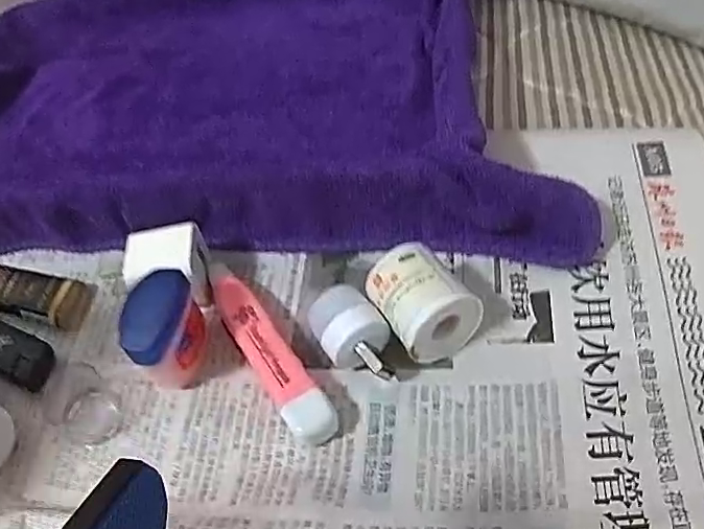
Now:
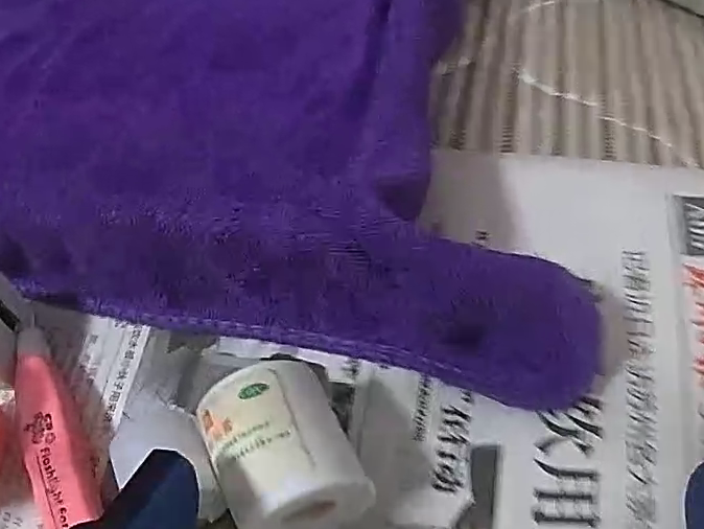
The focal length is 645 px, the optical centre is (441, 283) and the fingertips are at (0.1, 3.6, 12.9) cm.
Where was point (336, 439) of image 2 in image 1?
[458, 281]
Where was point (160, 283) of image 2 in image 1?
[320, 219]
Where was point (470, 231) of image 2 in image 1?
[520, 165]
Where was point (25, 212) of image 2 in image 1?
[221, 179]
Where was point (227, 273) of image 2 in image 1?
[370, 204]
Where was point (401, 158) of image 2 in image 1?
[472, 125]
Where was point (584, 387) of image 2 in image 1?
[594, 254]
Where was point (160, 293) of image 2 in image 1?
[318, 226]
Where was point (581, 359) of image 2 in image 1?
[590, 238]
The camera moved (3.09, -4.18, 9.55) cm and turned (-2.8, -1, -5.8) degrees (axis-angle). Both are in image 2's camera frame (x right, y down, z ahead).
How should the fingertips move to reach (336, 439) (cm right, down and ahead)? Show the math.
Same point in image 1: (458, 281)
Lens distortion: small
With the camera's turn undone = (458, 281) rotated by (2.8, 1, 5.8) degrees = (471, 252)
Disparity in y = 252 - 439 = -187 px
Pixels from centre = 252 - 283 = -31 px
Depth = (focal length · move down - pixels from centre · move ahead) / disparity = (645 · (-4.18) - (-31) · 9.55) / (-187) = (-2696.1 - (-296.05)) / (-187) = -2400.05 / (-187) = 12.8 cm
Right of the camera ≈ -2.2 cm
Down from the camera ≈ 3.2 cm
Offset = (right, down, depth) - fingertips = (-2.2, 3.2, 12.8) - (0.1, 3.6, 12.9) = (-2.3, -0.4, -0.1) cm
Is that point where the fingertips would close? maybe
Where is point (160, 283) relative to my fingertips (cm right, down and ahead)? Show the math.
Same point in image 1: (320, 219)
Lens distortion: too large to triangulate
Depth ≈ 14.8 cm
Right of the camera ≈ -6.9 cm
Down from the camera ≈ 0.0 cm
Offset = (right, down, depth) - fingertips = (-6.9, 0.0, 14.8) - (0.1, 3.6, 12.9) = (-7.0, -3.6, 1.9) cm
Is that point where the fingertips would close? no
